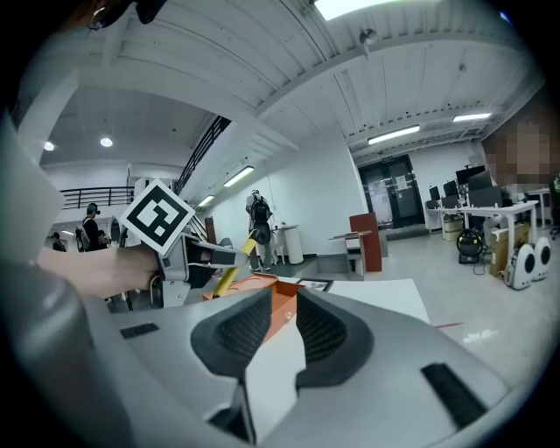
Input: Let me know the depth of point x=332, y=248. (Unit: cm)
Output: 258.6 centimeters.
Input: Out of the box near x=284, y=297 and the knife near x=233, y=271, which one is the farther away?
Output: The box.
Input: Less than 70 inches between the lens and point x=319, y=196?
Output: No.
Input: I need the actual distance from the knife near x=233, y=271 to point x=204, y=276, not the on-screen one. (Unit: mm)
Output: 52 millimeters.
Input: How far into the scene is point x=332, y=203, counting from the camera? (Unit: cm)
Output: 252.7 centimeters.
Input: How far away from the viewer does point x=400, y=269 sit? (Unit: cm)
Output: 176.4 centimeters.
